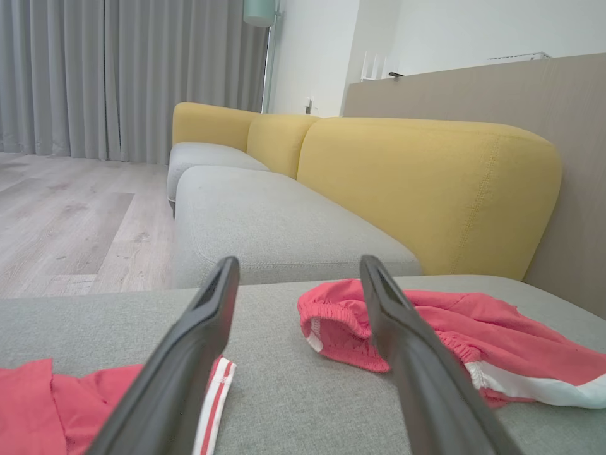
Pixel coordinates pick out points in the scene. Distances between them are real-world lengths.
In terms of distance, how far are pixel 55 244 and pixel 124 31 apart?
259.3cm

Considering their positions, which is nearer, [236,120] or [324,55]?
[324,55]

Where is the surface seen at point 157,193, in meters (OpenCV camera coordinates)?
(-1.014, -0.235, 2.138)

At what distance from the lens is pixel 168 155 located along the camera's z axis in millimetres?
3298

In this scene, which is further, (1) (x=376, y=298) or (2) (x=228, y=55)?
(2) (x=228, y=55)

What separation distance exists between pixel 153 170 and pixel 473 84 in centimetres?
266.3

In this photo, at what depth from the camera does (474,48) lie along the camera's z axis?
4.451 ft

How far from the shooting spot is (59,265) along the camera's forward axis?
3.495 feet

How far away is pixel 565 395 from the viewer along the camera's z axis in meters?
0.255

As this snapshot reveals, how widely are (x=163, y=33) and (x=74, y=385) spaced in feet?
11.848

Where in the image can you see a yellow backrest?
[430,184]

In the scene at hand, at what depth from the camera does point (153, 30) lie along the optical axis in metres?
2.931

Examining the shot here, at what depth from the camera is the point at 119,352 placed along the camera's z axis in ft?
0.843

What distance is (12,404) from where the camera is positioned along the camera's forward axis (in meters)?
0.177

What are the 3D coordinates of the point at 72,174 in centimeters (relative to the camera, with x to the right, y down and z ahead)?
(-178.6, -41.1, 234.0)

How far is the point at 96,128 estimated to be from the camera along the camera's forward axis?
2983 mm

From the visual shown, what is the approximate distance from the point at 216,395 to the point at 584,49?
1411 mm

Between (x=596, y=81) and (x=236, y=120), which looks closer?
(x=596, y=81)
